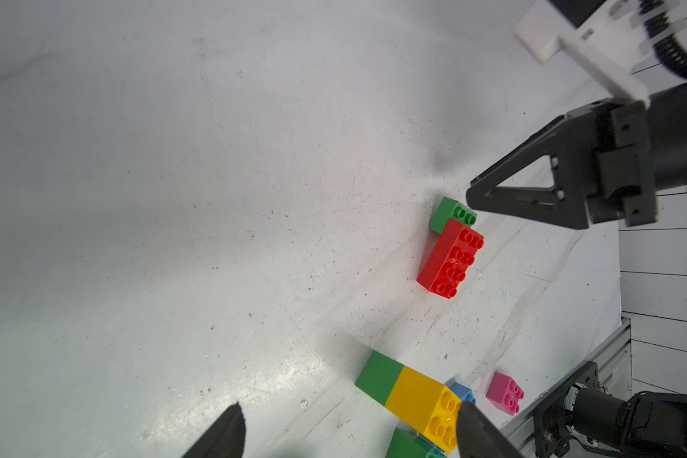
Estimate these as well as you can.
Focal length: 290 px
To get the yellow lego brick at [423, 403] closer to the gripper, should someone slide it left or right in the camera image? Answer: Left
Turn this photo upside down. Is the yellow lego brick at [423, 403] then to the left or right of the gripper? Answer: Left
